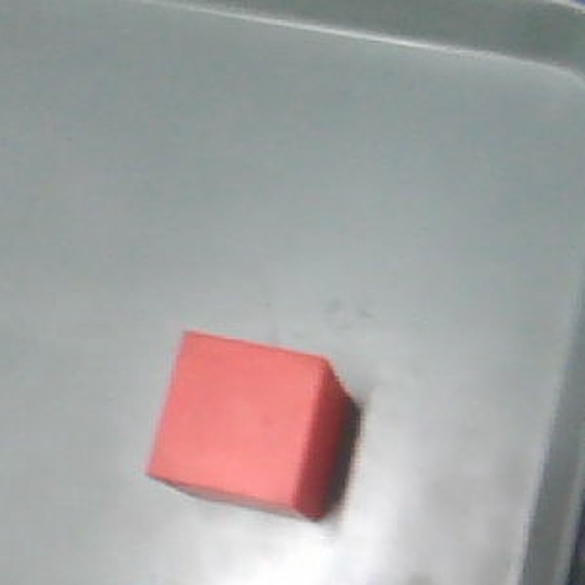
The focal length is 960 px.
What does the red block near (x=245, y=421) measure across?
Answer:
36 mm
